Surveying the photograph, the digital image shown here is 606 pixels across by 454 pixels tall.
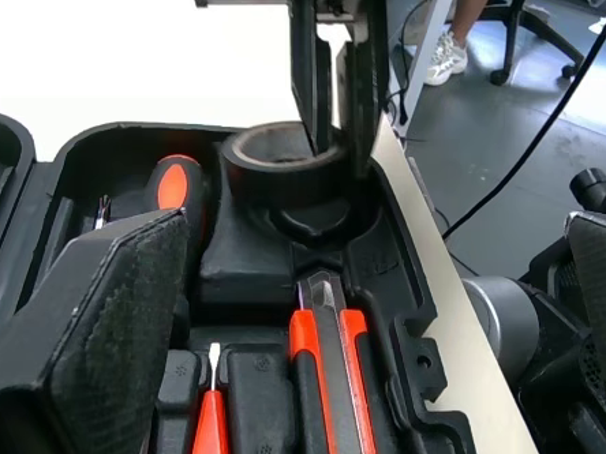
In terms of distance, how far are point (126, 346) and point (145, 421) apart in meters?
0.015

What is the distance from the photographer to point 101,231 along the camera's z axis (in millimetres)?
80

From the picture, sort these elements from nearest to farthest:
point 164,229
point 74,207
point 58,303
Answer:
point 58,303
point 164,229
point 74,207

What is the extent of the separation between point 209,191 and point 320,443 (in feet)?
0.406

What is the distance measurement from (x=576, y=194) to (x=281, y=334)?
61.4 cm

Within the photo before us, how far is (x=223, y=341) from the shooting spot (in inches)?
7.83

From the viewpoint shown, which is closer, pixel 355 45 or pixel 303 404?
pixel 303 404

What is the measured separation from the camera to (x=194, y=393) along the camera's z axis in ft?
0.541

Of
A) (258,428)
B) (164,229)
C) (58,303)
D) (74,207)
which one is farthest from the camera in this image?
(74,207)

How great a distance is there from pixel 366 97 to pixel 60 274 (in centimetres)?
17.2

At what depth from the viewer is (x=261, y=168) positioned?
0.216m

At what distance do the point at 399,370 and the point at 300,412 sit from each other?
0.037 meters

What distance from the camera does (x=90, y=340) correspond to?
62mm

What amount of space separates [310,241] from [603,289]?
0.149 m

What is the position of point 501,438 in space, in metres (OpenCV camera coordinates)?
(0.079, 0.084, 0.203)

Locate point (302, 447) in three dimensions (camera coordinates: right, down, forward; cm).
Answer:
(0.0, 6.7, 15.8)

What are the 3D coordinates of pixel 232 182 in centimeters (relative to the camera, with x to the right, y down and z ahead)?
(-2.9, -1.9, 22.7)

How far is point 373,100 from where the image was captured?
219 millimetres

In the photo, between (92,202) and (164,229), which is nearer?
(164,229)

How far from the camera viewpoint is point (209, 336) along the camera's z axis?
20.1 cm

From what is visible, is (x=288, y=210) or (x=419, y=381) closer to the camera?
(x=419, y=381)

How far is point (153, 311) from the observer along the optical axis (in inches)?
3.24

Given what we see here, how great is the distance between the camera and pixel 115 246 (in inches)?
2.88
